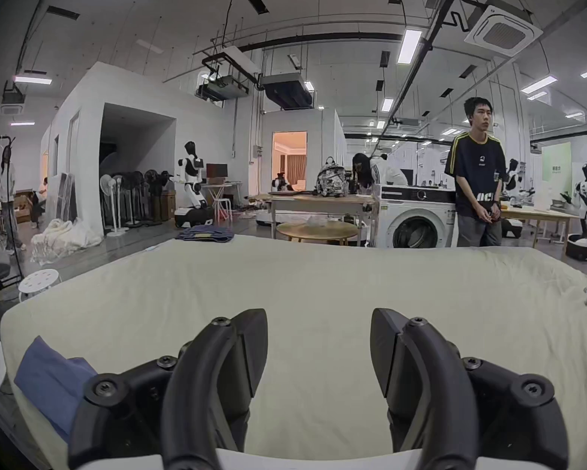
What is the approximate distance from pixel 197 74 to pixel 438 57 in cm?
750.8

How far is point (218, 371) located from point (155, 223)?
4.765 m

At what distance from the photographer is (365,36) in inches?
101.08

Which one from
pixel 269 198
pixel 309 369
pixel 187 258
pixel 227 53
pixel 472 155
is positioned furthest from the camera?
pixel 227 53

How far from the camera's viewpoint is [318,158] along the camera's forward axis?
6.100m

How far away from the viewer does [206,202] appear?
3695 mm

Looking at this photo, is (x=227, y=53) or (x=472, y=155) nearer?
(x=472, y=155)

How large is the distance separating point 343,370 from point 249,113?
261.58 inches

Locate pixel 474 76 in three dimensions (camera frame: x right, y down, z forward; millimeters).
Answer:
(6294, -5534, 4149)

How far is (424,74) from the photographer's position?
5.249 meters

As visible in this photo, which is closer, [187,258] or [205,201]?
[187,258]

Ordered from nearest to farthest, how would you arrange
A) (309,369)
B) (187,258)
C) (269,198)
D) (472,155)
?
1. (309,369)
2. (187,258)
3. (472,155)
4. (269,198)

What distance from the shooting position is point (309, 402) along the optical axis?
0.256 m

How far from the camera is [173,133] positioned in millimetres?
4109

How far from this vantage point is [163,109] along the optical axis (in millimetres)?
3641

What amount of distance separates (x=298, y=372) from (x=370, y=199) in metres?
1.390

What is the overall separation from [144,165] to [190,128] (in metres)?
1.571

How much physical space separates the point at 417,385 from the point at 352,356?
32.9 cm

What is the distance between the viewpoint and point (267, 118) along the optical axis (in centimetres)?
621.5

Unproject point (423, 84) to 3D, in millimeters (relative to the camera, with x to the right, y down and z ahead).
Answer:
(5045, -5912, 5907)

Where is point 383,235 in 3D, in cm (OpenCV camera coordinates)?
(63.3, 1.1, 142.2)

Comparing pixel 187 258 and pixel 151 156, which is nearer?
pixel 187 258

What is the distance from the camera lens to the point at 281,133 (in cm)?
624.8
